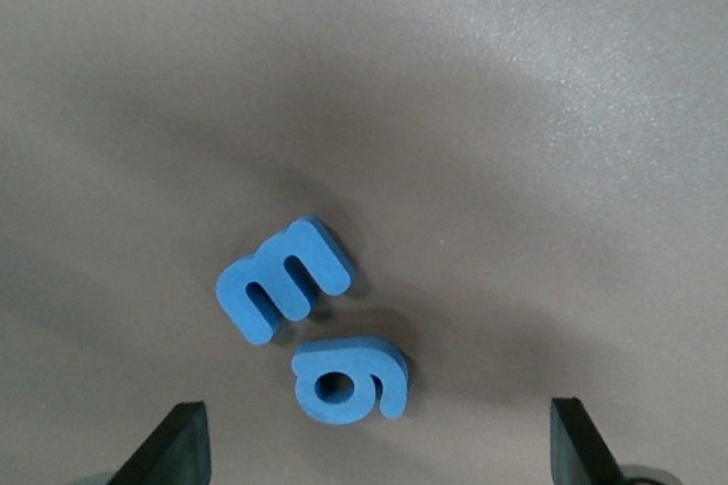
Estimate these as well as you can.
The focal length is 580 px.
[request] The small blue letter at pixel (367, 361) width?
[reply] Approx. 3.3 cm
